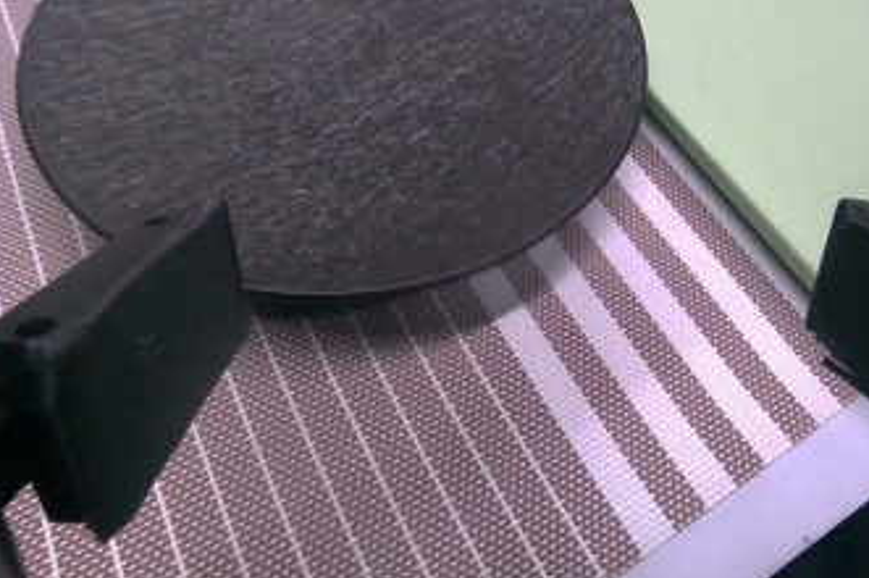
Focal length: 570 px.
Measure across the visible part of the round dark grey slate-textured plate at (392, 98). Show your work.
Physical size ≈ 18.6 cm
Edge pixels: (24, 126), (634, 126)
Apparent size = 634 − 24 = 610 px
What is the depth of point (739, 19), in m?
0.245
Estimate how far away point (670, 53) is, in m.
0.232
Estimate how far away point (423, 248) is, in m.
0.160
